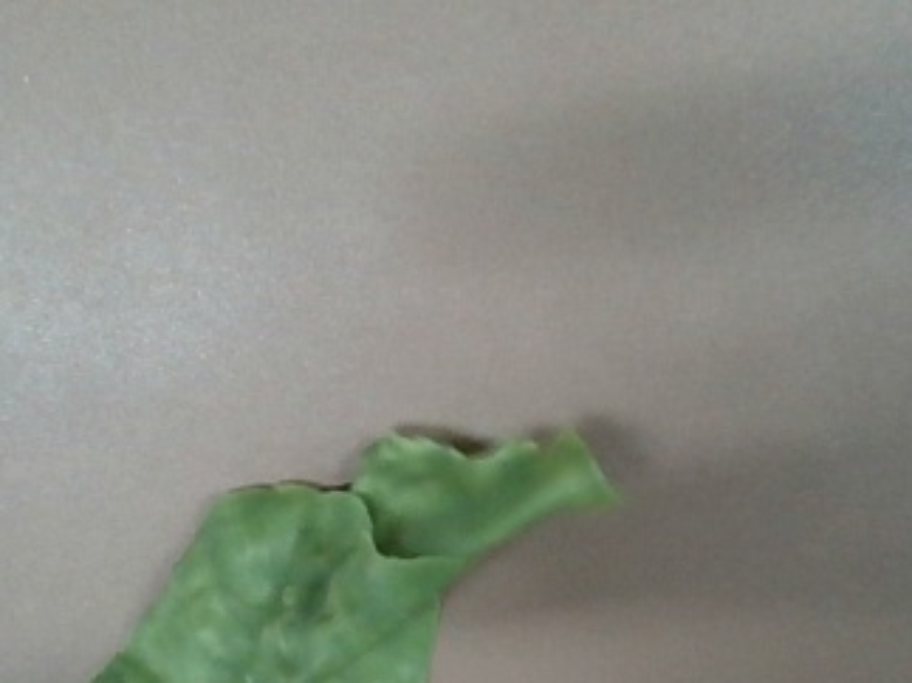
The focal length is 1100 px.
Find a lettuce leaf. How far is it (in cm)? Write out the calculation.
Position in the image: (317, 656)
Edges: (224, 498), (431, 669)
Apparent size = √((431 − 224)² + (669 − 498)²) = 268 px
True size ≈ 6.7 cm
Distance = focal length × true size ÷ apparent size = 1100 × 6.7 ÷ 268 = 27.5 cm
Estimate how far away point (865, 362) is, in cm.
26.1
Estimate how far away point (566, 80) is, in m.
0.249
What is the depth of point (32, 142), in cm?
25.6
